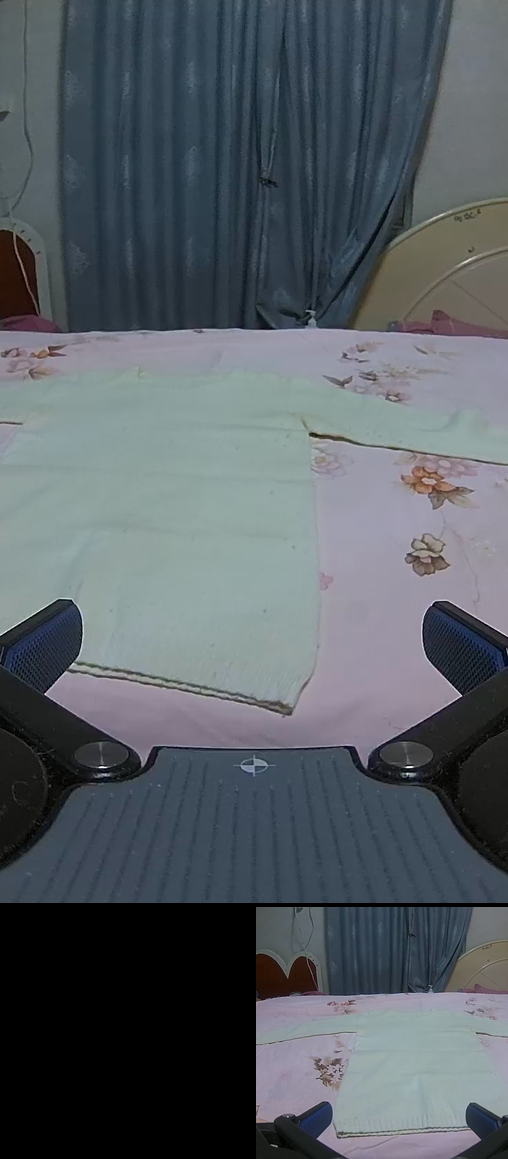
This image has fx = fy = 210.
Behind the point at [474, 1141], at a greater camera distance, sits the dark red scalloped headboard at pixel [275, 976], by 1709 mm.
Behind the pale knit sweater at pixel [419, 1066], at a greater camera distance, sits the point at [287, 977], by 1525 mm.
Behind the bed at pixel [275, 1066], at a greater camera distance, sits the point at [347, 988], by 1544 mm.
Behind the point at [399, 1084], at a greater camera distance, sits the point at [450, 1000], by 484 mm.
